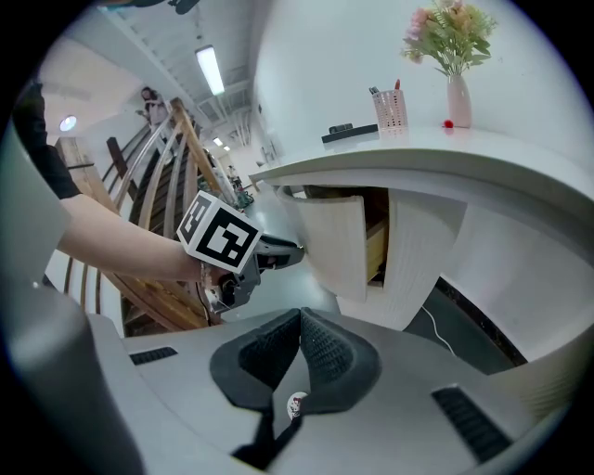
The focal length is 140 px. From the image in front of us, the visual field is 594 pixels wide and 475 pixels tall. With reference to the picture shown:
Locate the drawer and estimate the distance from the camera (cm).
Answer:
[339, 242], 15.8 cm

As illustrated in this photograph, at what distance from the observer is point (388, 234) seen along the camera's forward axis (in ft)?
0.690

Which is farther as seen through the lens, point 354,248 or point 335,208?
point 354,248

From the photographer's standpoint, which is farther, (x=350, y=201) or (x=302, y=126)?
(x=302, y=126)

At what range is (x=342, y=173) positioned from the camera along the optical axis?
3.06 inches

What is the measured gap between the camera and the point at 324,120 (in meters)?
0.866

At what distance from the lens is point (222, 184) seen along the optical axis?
7.340 feet

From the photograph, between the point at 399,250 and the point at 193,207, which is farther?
the point at 399,250

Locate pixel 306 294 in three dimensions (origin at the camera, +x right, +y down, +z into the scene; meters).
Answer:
(0.042, 0.399, 0.900)

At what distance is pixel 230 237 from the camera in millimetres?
133

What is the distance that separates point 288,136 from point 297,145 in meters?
0.293

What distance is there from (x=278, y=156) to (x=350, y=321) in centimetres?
308.8

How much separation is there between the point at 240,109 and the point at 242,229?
4.232 m

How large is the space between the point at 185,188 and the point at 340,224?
70.97 inches

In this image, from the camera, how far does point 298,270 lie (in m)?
1.093

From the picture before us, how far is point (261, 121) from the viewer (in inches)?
95.58

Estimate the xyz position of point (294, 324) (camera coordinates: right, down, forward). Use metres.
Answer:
(-0.004, 0.063, 0.089)

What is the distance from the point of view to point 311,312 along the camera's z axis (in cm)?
9.4
